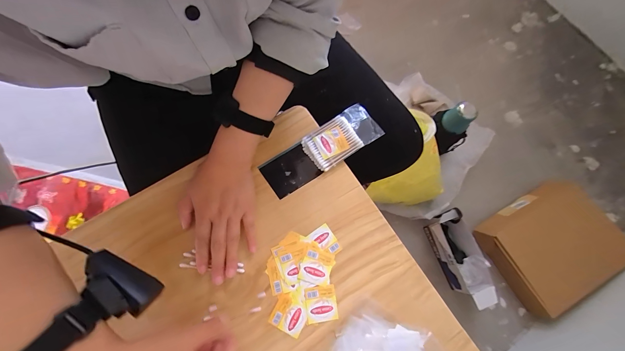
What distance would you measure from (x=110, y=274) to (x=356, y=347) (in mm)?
271

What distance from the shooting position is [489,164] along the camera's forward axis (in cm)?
121.8

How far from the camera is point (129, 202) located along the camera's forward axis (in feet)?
1.20

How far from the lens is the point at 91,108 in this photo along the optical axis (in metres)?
0.94

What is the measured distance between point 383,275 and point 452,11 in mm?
1396

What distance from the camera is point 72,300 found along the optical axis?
219 mm

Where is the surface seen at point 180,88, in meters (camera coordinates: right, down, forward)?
(-0.193, -0.127, 0.385)

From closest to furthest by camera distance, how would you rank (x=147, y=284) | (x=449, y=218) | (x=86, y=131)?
(x=147, y=284), (x=449, y=218), (x=86, y=131)

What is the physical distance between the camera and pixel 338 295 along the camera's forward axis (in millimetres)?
350

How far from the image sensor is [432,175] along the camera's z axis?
2.447 ft

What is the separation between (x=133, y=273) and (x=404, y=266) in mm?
319

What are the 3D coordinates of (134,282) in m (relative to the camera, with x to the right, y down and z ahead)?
(-0.169, 0.102, 0.250)

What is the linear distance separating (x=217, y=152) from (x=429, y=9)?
1.42 m

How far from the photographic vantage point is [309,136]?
39.8 cm

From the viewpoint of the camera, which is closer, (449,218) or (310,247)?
(310,247)

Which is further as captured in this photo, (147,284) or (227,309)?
(227,309)

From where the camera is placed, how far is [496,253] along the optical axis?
0.87m

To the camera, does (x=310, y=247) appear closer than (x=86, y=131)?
Yes

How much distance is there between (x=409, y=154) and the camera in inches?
18.76

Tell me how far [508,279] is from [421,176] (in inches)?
19.75

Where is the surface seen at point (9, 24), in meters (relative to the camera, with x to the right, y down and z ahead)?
(-0.219, -0.109, 0.190)

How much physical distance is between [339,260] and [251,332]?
14.3 centimetres

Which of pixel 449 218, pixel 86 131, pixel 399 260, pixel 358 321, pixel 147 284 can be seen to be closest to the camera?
pixel 147 284
